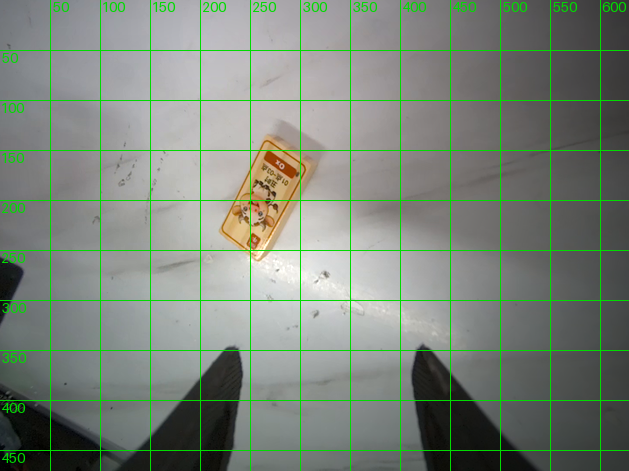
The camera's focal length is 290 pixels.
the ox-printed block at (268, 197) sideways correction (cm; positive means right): -2.8
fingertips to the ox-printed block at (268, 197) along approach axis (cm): 7.7
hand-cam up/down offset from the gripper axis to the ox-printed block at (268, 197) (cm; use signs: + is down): -1.9
